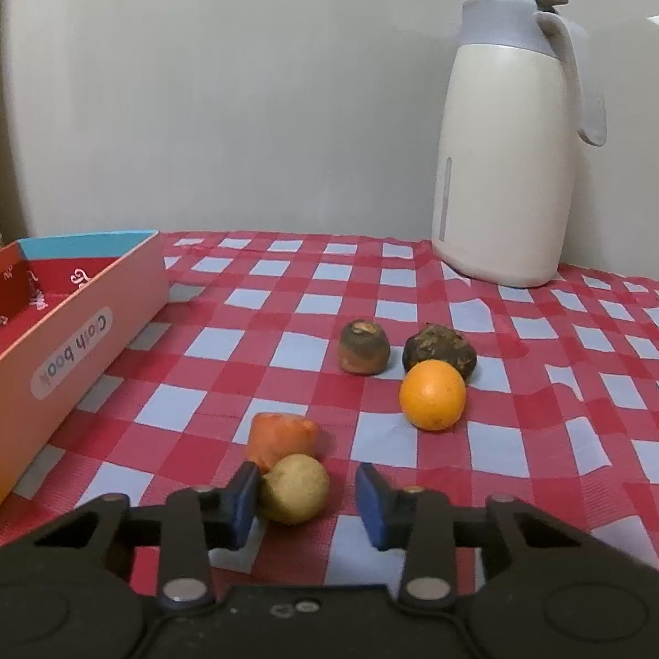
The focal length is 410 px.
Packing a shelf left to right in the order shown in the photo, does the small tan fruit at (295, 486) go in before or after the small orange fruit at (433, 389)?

Before.

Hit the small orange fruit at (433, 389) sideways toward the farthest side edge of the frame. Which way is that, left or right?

Left.

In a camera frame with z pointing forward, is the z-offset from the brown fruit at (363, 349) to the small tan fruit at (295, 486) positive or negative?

Negative.

